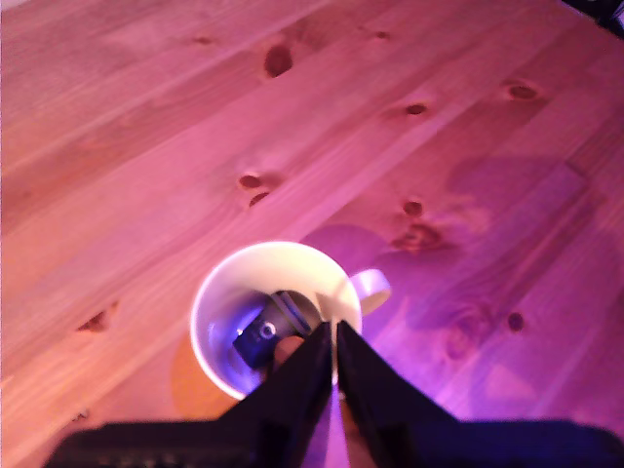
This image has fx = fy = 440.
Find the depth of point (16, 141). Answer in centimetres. 34.7 cm.
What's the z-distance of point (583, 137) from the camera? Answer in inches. 15.5 in.
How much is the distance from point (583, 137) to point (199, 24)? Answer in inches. 14.6 in.
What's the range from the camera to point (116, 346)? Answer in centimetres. 27.8 cm.
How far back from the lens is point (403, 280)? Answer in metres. 0.314 m.
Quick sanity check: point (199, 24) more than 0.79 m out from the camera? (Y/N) N.
